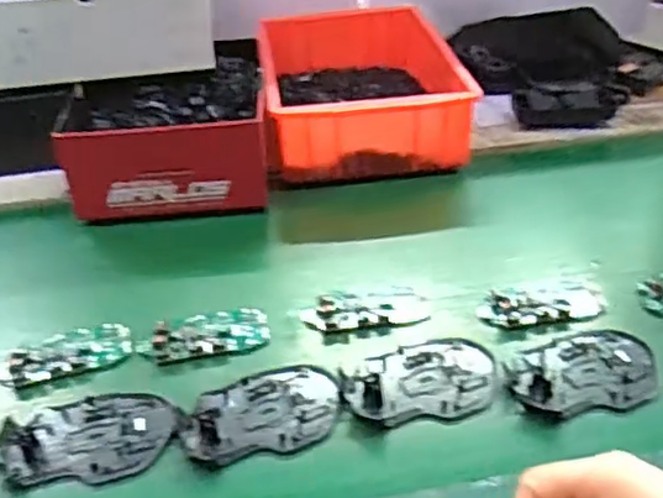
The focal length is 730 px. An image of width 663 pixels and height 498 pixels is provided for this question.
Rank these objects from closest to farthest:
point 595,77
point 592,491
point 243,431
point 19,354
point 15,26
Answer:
point 592,491 → point 243,431 → point 19,354 → point 15,26 → point 595,77

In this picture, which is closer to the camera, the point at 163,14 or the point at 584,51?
the point at 163,14

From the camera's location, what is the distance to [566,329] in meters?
0.576

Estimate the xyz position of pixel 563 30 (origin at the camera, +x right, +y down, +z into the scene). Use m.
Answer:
(0.297, -0.279, 0.950)

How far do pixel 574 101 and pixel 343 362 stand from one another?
1.514ft

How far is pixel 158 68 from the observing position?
77.4cm

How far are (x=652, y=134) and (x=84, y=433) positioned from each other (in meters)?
0.677

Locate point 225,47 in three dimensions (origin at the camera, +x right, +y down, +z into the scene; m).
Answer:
(-0.121, -0.229, 0.842)

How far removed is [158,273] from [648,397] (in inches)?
18.27

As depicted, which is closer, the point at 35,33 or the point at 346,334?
the point at 346,334

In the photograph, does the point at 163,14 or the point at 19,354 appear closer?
the point at 19,354

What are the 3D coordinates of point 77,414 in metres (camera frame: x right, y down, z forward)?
(-0.179, 0.117, 0.512)

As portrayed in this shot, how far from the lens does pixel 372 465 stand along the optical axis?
0.474m

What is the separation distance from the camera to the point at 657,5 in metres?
0.967

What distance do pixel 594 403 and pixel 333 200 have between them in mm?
392

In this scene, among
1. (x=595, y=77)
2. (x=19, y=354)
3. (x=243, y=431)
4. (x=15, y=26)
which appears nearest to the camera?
(x=243, y=431)

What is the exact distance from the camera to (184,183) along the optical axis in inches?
27.19

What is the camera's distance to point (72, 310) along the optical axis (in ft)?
2.525

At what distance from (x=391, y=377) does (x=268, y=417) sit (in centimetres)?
9.4

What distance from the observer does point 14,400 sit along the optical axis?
1.757 feet

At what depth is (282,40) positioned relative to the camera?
3.008 ft

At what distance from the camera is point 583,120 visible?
2.578 ft

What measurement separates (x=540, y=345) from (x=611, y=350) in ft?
0.170
